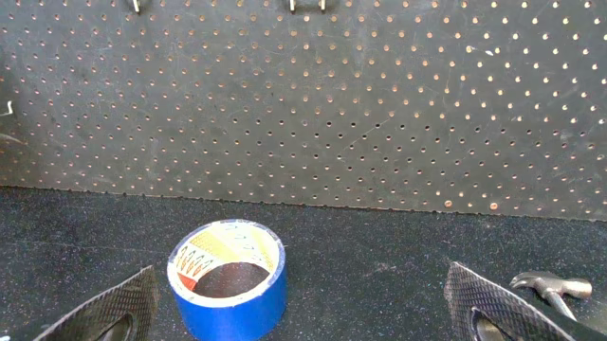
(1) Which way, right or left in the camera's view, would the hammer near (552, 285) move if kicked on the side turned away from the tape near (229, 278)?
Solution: Left
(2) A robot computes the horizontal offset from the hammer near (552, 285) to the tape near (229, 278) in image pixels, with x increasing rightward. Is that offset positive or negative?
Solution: Negative
